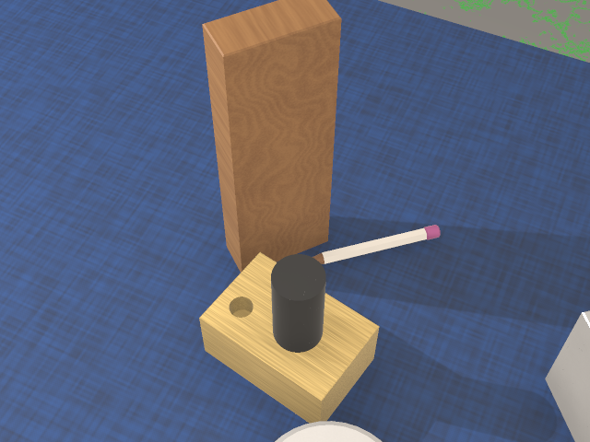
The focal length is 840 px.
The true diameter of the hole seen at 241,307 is 14 millimeters.
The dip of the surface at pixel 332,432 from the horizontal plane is 0 degrees.
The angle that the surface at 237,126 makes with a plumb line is 0 degrees.
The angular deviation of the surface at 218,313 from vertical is 90 degrees.
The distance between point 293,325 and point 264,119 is 113 millimeters.
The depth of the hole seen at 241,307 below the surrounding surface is 16 millimeters.
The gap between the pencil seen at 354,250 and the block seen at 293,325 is 26 millimeters.
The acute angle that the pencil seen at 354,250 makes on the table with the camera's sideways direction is 16 degrees.
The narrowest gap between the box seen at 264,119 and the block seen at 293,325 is 13 millimeters.
